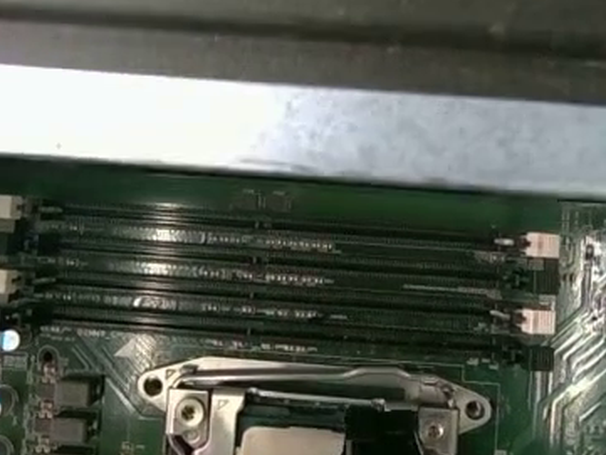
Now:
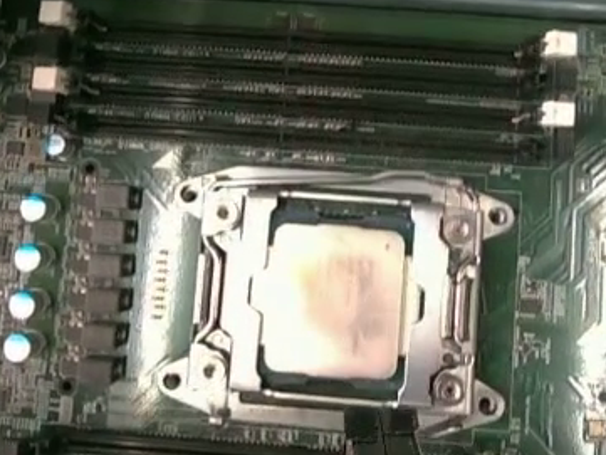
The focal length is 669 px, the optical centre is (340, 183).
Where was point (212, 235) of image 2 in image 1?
[177, 435]
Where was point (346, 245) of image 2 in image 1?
[317, 448]
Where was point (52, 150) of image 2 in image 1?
[7, 346]
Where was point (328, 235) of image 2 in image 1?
[298, 438]
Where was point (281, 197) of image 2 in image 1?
[248, 394]
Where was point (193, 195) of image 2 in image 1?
[157, 387]
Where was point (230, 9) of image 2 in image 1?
[194, 185]
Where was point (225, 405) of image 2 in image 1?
out of view
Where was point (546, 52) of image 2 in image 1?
[527, 251]
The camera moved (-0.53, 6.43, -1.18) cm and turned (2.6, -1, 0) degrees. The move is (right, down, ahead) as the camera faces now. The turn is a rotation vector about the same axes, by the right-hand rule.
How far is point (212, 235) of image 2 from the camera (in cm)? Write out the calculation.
In image 1: (177, 435)
Lens distortion: small
With the camera's turn undone = (177, 435) rotated by (-2.6, 1, 0) degrees = (186, 469)
Shift in y = 469 - 235 = 234 px
Pixels from centre = 469 - 183 = 286 px
Depth = (focal length × move down - pixels from centre × move ahead) / shift = (669 × 6.43 - 286 × (-1.18)) / 234 = (4301.67 - (-337.48)) / 234 = 4639.15 / 234 = 19.8 cm
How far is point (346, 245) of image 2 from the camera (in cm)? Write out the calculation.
In image 1: (317, 448)
Lens distortion: small
With the camera's turn undone = (317, 448) rotated by (-2.6, 1, 0) degrees = (328, 484)
Shift in y = 484 - 245 = 239 px
Pixels from centre = 484 - 183 = 301 px
Depth = (focal length × move down - pixels from centre × move ahead) / shift = (669 × 6.43 - 301 × (-1.18)) / 239 = (4301.67 - (-355.18)) / 239 = 4656.85 / 239 = 19.5 cm
